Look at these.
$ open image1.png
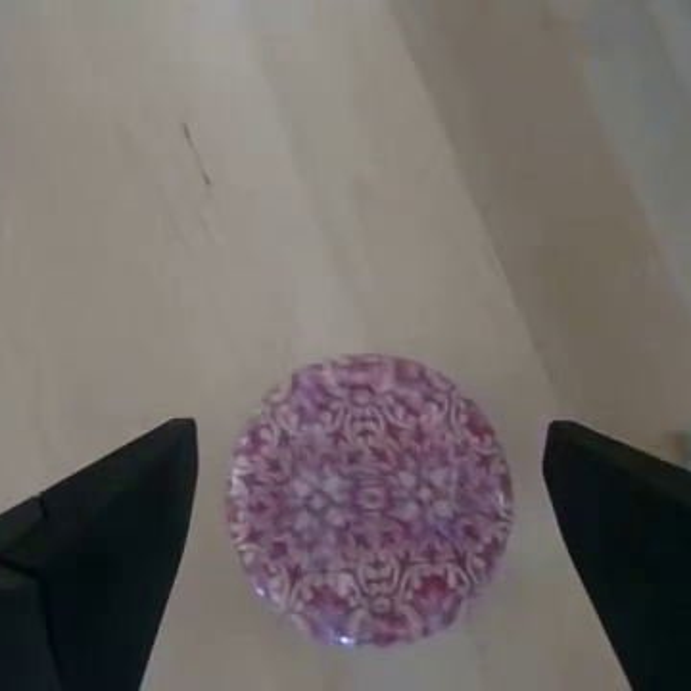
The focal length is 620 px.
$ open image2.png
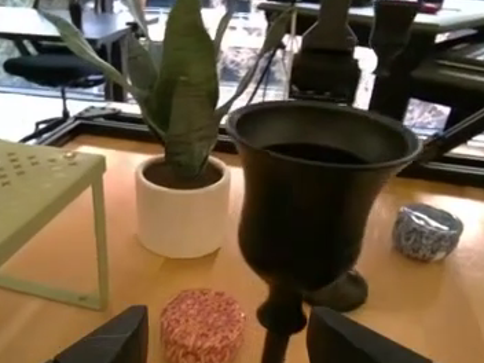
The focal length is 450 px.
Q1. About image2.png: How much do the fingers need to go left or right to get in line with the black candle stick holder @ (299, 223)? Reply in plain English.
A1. 0.4 inches right, roughly.

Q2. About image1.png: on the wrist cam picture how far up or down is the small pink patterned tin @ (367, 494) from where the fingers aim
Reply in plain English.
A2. Jog 0.9 inches down.

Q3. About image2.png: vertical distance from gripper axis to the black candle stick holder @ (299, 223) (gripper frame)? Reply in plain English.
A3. Move 1.2 inches up.

